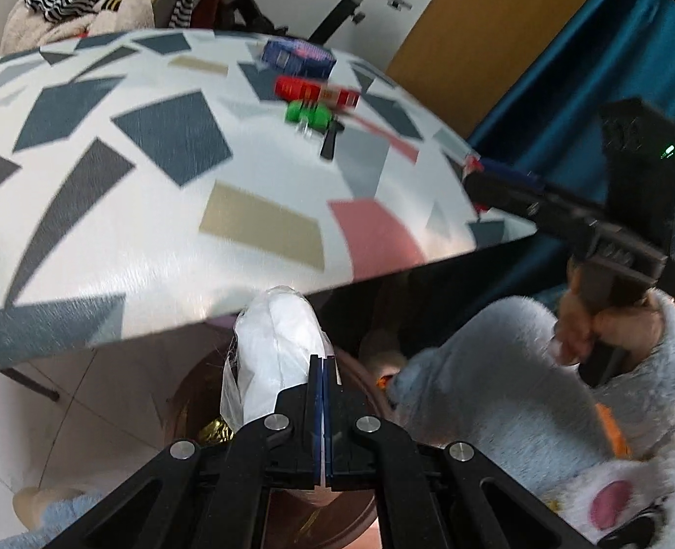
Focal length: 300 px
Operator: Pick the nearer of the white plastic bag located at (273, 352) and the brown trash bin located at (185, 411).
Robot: white plastic bag
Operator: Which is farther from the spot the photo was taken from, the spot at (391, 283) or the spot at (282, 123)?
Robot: spot at (391, 283)
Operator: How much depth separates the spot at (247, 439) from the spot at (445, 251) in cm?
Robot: 22
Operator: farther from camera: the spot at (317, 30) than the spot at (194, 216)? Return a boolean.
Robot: true
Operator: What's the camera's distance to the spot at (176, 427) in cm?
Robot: 23
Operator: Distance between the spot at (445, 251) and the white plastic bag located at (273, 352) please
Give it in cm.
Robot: 22
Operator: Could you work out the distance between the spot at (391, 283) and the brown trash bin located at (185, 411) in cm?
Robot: 75
